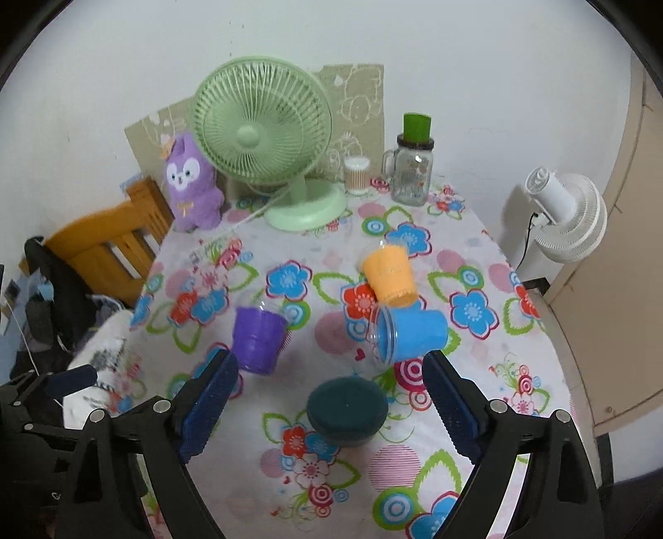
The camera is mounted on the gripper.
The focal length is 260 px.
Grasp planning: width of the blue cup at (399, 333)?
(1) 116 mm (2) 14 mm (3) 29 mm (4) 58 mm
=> (4) 58 mm
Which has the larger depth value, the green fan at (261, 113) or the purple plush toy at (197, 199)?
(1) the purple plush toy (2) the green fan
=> (1) the purple plush toy
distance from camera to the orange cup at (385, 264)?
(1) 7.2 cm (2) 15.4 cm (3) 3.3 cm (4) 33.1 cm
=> (4) 33.1 cm
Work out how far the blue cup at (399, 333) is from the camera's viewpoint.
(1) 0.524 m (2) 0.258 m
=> (2) 0.258 m
